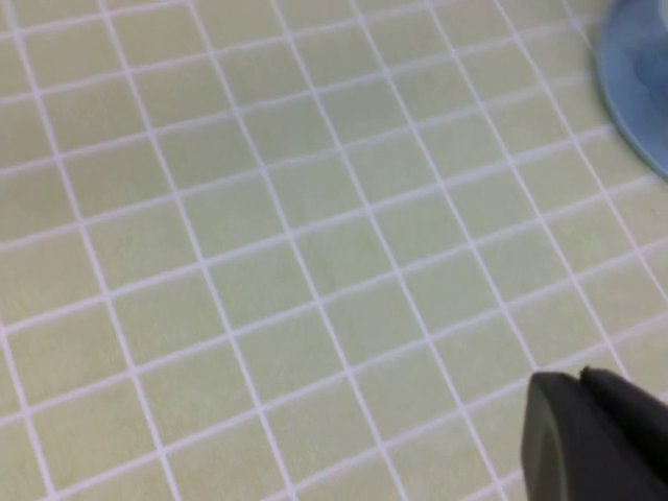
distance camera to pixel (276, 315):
337 millimeters.
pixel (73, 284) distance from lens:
327 millimeters.
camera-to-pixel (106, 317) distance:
323 millimeters.
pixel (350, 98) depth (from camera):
401 millimeters.
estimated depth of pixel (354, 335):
339 millimeters.
